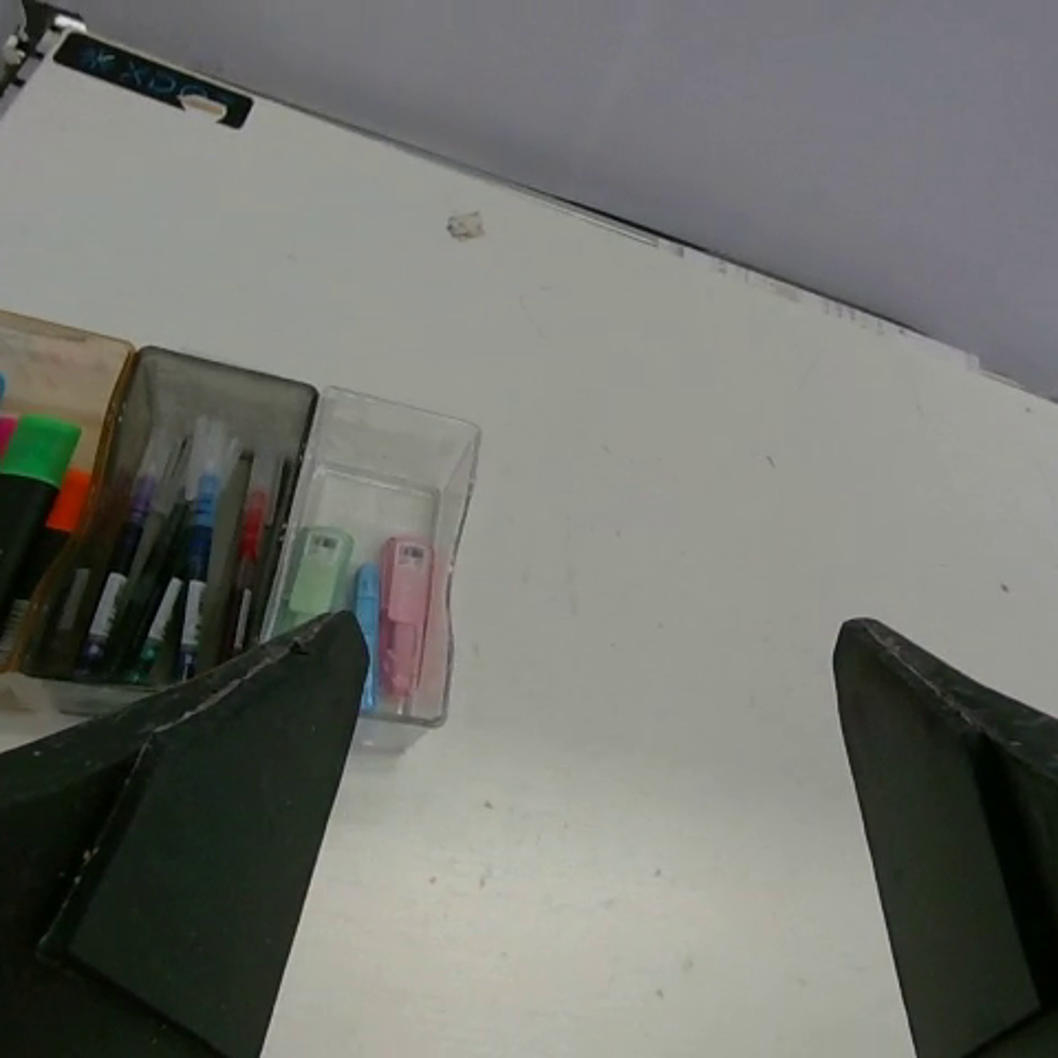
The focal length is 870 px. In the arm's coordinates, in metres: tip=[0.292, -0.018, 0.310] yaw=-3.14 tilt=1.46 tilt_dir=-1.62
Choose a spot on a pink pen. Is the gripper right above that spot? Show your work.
Pink pen: pixel (406, 563)
Spot straight below the gripper: (343, 900)
Gap right in the image ~ 0.000 m
Gap up in the image ~ 0.161 m
Image right, in the arm's axes = (cos(yaw), sin(yaw)) = (cos(-3.14), sin(-3.14)) = (-1.000, -0.002)
Image up, in the arm's axes = (-sin(yaw), cos(yaw)) = (0.002, -1.000)
Move = gap right * image right + gap up * image up = 0.000 * (-1.000, -0.002) + 0.161 * (0.002, -1.000) = (0.000, -0.161) m
Target = tip + move = (0.292, -0.018) + (0.000, -0.161) = (0.292, -0.179) m
Distance to move = sqrt(0.000**2 + (-0.161)**2) = 0.161 m
Lined up (within 0.02 m)? 0.161 >= 0.02, so no
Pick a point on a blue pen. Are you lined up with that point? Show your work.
Blue pen: pixel (366, 578)
Spot straight below the gripper: (343, 900)
Gap right in the image ~ -0.018 m (as if seen from straight overhead; perspective puts the point's pixel right of the landing spot)
Gap up in the image ~ 0.147 m
Image right, in the arm's axes = (cos(yaw), sin(yaw)) = (cos(-3.14), sin(-3.14)) = (-1.000, -0.002)
Image up, in the arm's axes = (-sin(yaw), cos(yaw)) = (0.002, -1.000)
Move = gap right * image right + gap up * image up = -0.018 * (-1.000, -0.002) + 0.147 * (0.002, -1.000) = (0.018, -0.147) m
Target = tip + move = (0.292, -0.018) + (0.018, -0.147) = (0.310, -0.165) m
Distance to move = sqrt(0.018**2 + (-0.147)**2) = 0.148 m
Lined up (within 0.02 m)? 0.148 >= 0.02, so no
